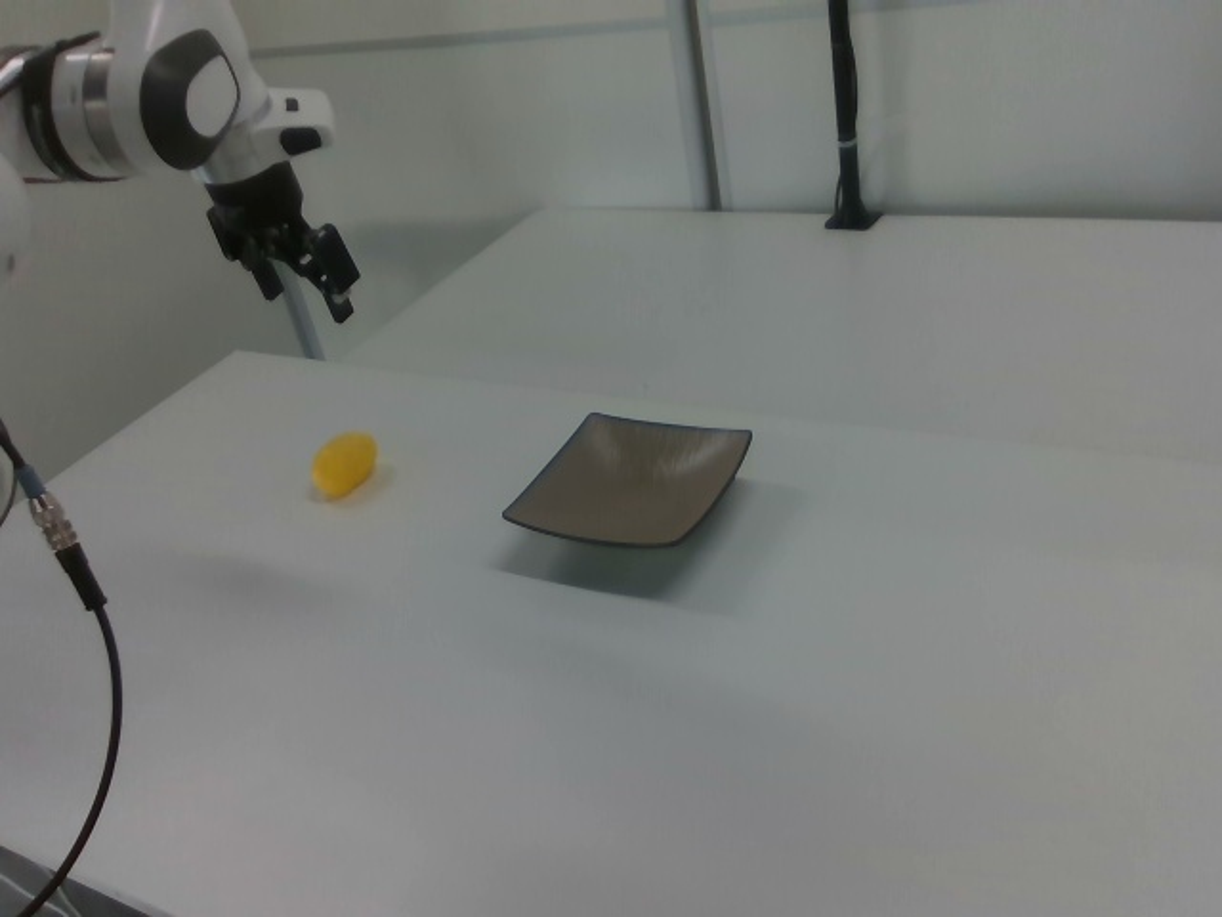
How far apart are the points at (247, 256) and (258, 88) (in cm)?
18.3
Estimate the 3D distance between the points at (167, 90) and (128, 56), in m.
0.037
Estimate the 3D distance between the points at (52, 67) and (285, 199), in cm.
21.7
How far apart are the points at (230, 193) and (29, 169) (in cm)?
16.6
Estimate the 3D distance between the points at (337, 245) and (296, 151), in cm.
9.3
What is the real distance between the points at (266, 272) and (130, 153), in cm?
28.4
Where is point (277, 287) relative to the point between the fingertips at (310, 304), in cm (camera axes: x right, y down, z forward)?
-3.7, -1.9, 1.7
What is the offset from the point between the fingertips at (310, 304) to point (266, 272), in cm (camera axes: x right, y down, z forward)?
-4.3, -3.1, -0.1
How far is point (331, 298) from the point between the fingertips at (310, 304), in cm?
5.7
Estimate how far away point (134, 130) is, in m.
0.835
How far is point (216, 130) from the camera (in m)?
0.878
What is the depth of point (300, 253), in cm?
105.6
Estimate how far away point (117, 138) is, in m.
0.841
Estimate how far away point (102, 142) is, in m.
0.845
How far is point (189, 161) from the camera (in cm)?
87.0
